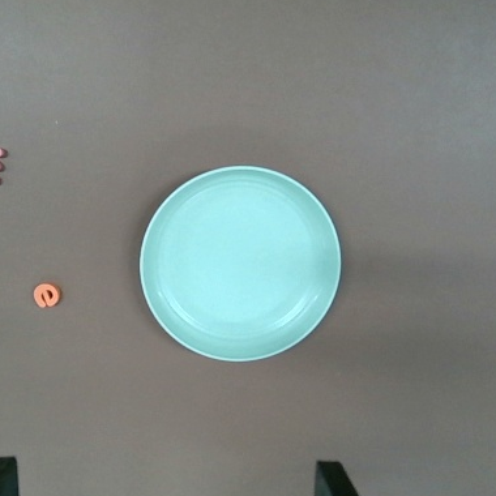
the blue plate measured width (millimeters): 198
the blue plate camera range (millimeters): 517
